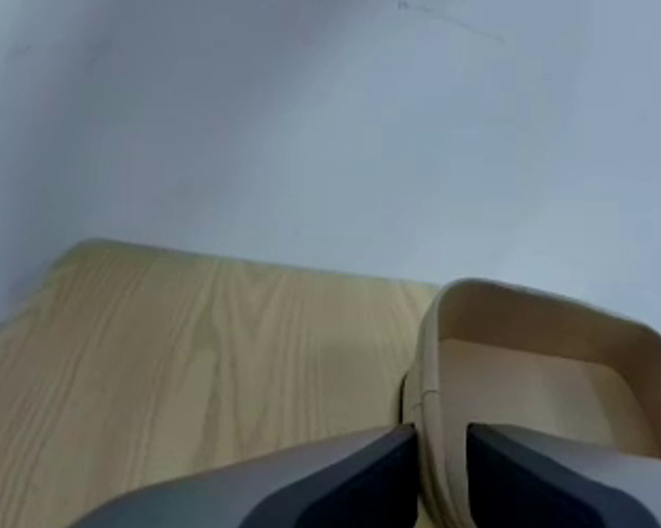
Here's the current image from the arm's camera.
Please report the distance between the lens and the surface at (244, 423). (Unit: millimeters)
175 mm or so.
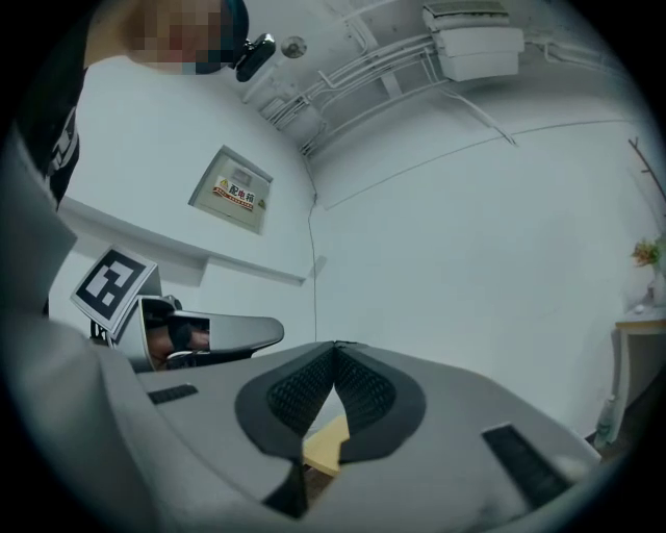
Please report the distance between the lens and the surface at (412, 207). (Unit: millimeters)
922 mm or so.
